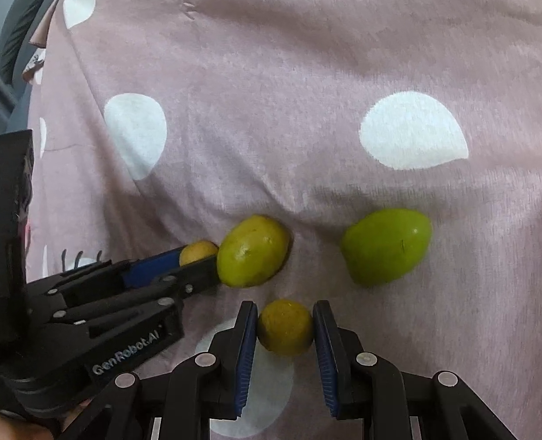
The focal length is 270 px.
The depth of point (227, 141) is 6.4 inches.
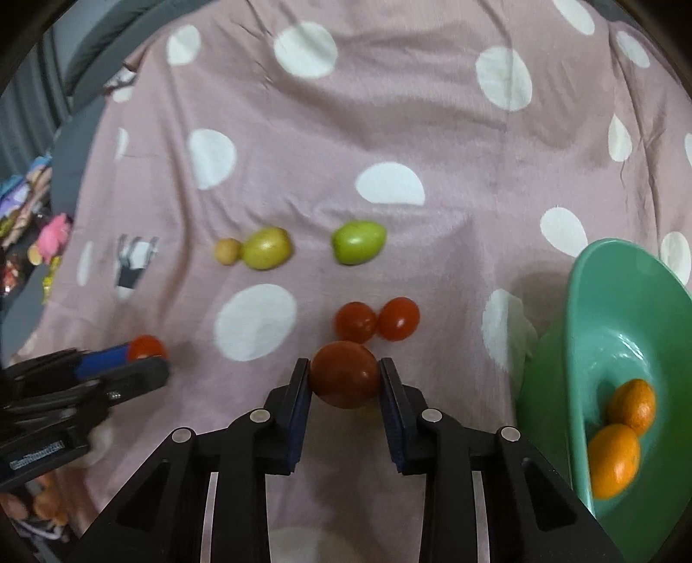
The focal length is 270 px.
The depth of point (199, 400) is 6.2 inches.
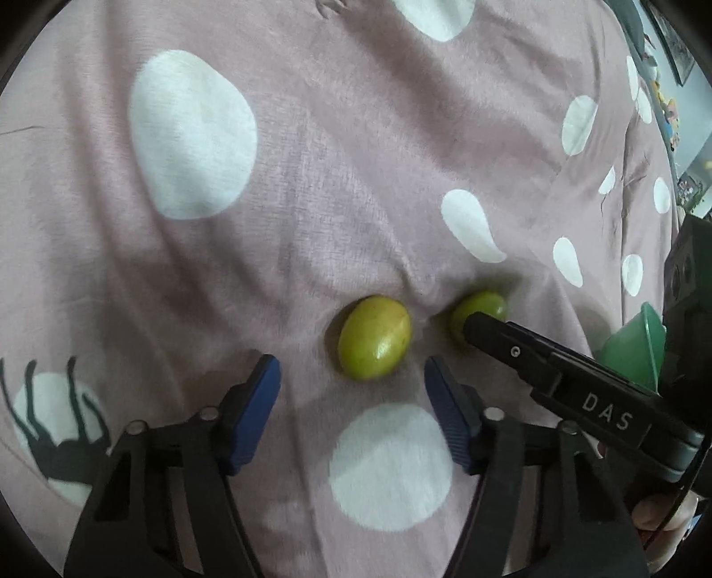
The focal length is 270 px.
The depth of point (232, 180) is 3.8 inches.
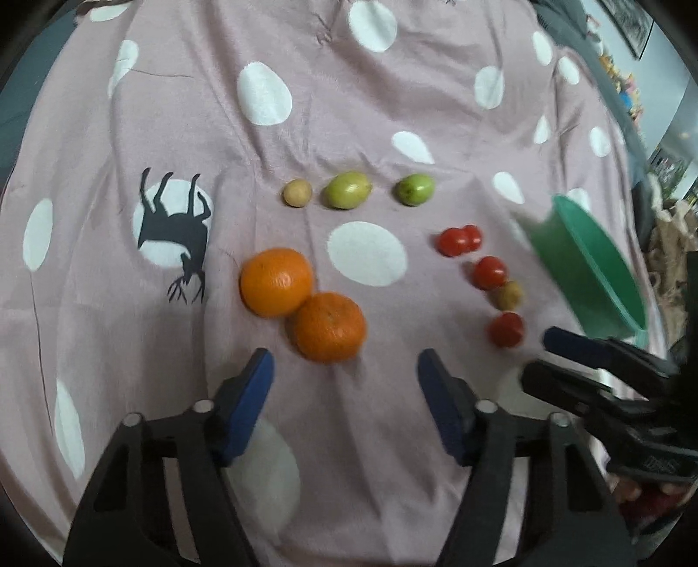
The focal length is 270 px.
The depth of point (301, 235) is 8.5 inches.
